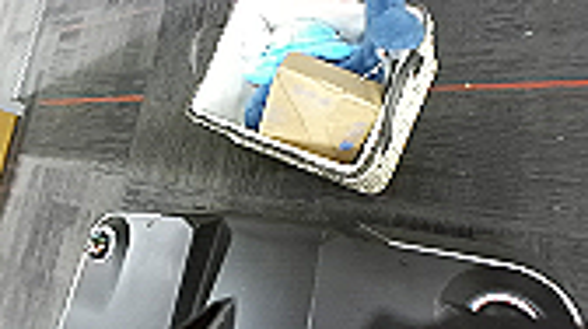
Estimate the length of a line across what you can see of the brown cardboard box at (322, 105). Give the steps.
Physical size ~ 14.0 cm
Edge pixels: (307, 150), (336, 67)
Size in pixels = sqrt((336 - 307)**2 + (150 - 67)**2) = 88 px
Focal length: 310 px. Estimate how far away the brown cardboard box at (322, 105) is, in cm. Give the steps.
Depth = focal length * physical size / size in pixels = 310 * 14.0 / 88 = 49.3 cm
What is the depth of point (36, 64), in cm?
130.6
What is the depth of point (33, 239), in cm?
106.2
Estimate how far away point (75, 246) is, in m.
0.958
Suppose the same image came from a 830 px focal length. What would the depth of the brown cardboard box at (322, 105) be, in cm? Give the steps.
Depth = focal length * physical size / size in pixels = 830 * 14.0 / 88 = 132.0 cm
